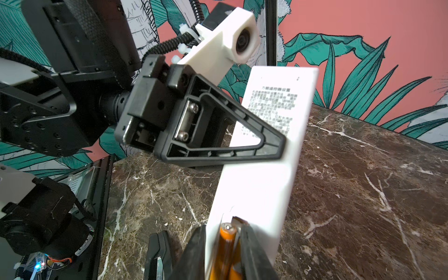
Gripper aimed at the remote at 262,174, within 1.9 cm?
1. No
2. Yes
1.
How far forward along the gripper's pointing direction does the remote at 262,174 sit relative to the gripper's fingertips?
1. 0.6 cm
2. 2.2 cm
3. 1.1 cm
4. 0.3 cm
2.
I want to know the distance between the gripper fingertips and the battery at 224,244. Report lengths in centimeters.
0.6 cm.
